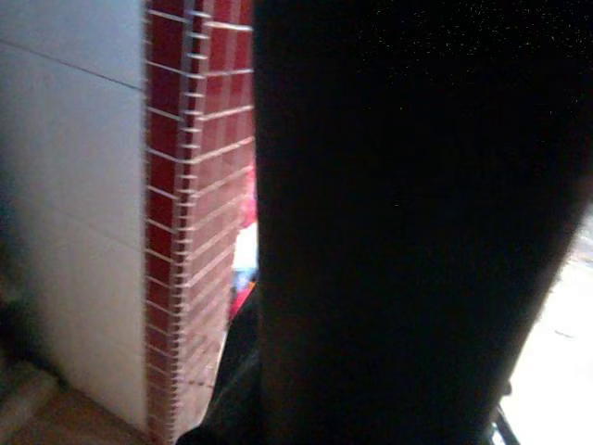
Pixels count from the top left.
How far is it from the surface at (491, 411) over to the surface at (82, 45)?
18.3 inches
What's the distance from my viewpoint to the surface at (82, 45)?
15.4 inches
Work out which of the surface at (27, 24) and the surface at (308, 105) is closer to the camera.
The surface at (308, 105)
please estimate depth for the surface at (185, 102)
15.1 inches
Work out how far the surface at (285, 31) is from the surface at (308, 105).
0.5 inches
Tell me the distance from the viewpoint to the surface at (285, 31).
2.5 inches
Find the depth of the surface at (491, 411).
2.8 inches
Can you tell if the surface at (311, 58) is more than 2 inches away from the camera? Yes or no?
Yes
